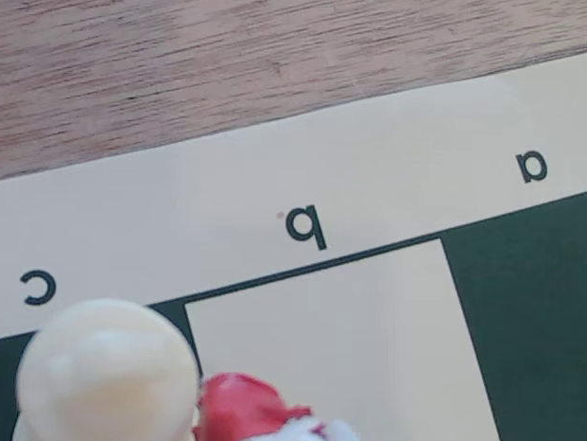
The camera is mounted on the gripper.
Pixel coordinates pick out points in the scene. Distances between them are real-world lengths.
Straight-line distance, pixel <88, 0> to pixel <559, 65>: 7.4 cm.
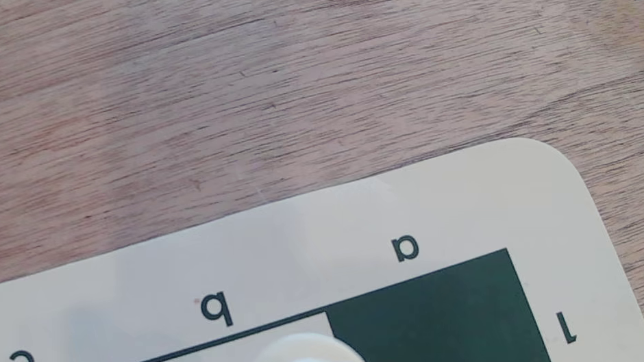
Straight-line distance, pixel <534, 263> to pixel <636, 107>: 4.7 cm.
